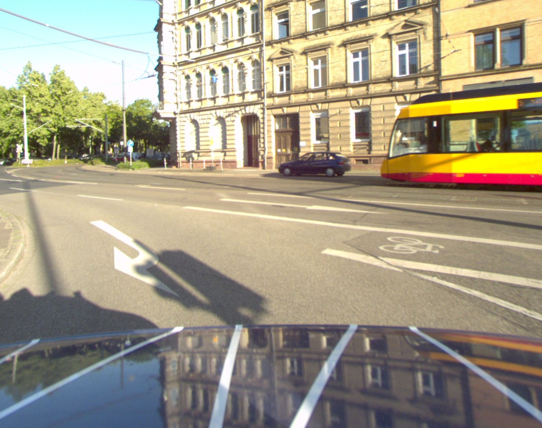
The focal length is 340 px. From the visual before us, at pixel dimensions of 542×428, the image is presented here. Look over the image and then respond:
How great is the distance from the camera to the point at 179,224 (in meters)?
7.73

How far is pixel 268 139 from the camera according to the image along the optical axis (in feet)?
78.9

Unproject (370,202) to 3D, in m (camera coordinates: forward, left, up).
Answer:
(10.22, -2.83, 0.40)

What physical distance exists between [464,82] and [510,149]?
28.9 ft

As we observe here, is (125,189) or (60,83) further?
(60,83)

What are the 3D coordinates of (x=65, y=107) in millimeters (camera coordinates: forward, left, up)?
(54753, 36733, 18643)

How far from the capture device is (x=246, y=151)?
87.2 ft

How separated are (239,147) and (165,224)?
18711 mm

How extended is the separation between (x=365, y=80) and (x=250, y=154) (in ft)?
33.5

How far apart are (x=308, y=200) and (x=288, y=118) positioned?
53.8ft

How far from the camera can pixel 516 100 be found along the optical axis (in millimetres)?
10379

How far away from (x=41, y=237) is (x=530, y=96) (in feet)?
44.0

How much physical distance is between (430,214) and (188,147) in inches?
926

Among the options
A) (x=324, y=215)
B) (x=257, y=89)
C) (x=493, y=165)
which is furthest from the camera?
(x=257, y=89)

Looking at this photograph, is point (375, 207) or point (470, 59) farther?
point (470, 59)

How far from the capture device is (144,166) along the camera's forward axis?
3392 cm

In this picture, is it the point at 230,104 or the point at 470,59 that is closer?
the point at 470,59

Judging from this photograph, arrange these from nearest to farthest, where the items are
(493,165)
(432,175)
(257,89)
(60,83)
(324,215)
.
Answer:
(324,215)
(493,165)
(432,175)
(257,89)
(60,83)

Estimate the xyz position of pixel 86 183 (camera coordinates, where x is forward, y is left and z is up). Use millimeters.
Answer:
(17993, 10335, 1678)

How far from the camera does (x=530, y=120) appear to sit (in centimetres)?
1232

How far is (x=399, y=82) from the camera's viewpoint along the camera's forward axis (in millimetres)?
19055

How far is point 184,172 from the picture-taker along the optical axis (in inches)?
1054

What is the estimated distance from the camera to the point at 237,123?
25221mm
